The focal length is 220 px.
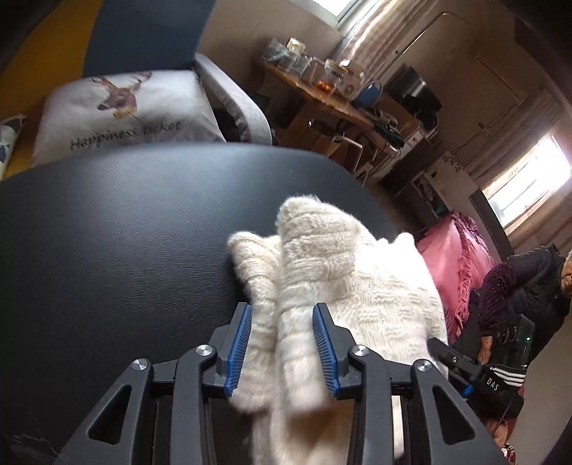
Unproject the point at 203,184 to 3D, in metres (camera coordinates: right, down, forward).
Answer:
(-0.085, -0.072, 0.226)

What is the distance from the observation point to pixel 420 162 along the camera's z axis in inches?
74.88

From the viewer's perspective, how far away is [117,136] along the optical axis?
343mm

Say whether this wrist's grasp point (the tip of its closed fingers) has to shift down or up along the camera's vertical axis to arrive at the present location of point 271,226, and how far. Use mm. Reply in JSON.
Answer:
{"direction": "up", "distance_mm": 61}

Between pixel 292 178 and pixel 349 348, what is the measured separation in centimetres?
28.1

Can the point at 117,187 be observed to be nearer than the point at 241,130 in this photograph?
Yes

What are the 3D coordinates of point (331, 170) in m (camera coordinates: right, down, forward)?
(0.099, -0.156, 0.404)

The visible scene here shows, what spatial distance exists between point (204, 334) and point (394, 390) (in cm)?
13.4

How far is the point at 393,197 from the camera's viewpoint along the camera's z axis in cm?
209.3

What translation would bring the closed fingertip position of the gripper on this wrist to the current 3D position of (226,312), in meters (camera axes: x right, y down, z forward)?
(-0.043, 0.015, 0.039)

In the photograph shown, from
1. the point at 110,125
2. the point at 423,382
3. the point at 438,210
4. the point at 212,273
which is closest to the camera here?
the point at 423,382

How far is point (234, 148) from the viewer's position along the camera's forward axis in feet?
0.94

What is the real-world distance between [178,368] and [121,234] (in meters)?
0.14

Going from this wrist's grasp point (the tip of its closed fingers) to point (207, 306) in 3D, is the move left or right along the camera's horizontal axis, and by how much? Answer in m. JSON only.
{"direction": "left", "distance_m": 0.057}

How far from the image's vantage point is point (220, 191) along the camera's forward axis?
0.764 ft

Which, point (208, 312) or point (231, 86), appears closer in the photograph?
point (208, 312)

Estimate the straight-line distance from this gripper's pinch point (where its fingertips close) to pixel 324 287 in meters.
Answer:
0.03

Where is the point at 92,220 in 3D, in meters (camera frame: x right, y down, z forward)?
(-0.165, -0.026, 0.140)

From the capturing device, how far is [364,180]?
1722 millimetres

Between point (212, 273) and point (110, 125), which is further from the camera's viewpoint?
point (110, 125)

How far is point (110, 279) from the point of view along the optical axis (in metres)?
0.13

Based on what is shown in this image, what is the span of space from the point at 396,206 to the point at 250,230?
2.21 meters

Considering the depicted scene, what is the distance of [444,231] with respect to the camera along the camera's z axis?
1215mm

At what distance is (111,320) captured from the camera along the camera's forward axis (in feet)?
0.39

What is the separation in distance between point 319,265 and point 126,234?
157 millimetres

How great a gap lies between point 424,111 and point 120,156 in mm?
2358

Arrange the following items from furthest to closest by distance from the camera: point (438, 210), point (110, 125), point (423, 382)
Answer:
point (438, 210) → point (110, 125) → point (423, 382)
